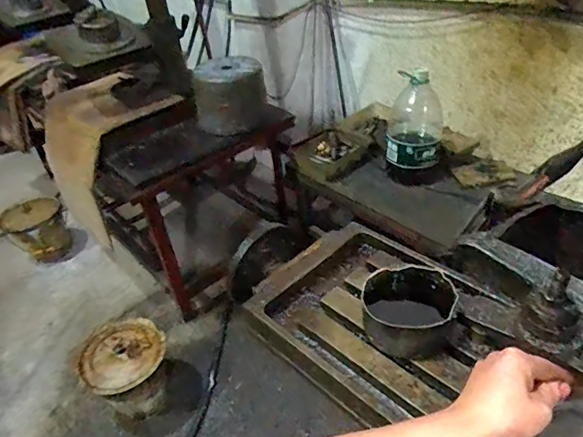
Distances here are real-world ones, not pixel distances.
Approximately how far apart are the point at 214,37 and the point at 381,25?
1.029m

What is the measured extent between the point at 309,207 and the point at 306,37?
2.683ft

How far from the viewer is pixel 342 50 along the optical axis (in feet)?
7.032

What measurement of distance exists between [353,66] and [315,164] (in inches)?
30.76

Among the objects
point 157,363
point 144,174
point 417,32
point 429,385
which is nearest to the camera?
point 429,385

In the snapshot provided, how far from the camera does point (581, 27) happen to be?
1413mm

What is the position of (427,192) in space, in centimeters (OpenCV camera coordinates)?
(45.4, -8.8, 152.4)

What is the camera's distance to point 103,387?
1.292 m

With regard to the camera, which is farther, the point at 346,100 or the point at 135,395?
the point at 346,100

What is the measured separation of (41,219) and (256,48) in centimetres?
125.9

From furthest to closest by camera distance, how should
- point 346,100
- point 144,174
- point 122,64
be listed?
point 346,100 > point 122,64 > point 144,174

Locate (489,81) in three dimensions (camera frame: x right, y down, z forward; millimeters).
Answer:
(715, -496, 1648)

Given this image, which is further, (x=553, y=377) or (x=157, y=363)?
(x=157, y=363)

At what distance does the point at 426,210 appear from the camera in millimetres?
1521

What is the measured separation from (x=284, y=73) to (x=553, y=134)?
1174mm

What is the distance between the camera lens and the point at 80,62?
1458 mm

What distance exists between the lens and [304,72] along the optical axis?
7.211ft

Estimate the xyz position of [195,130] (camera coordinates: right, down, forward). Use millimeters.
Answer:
(-319, -291, 1514)

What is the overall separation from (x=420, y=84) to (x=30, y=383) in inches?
65.92

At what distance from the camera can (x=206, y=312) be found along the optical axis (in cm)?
173.1

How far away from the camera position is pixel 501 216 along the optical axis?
2.538 feet

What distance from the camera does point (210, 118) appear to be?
152.5 cm
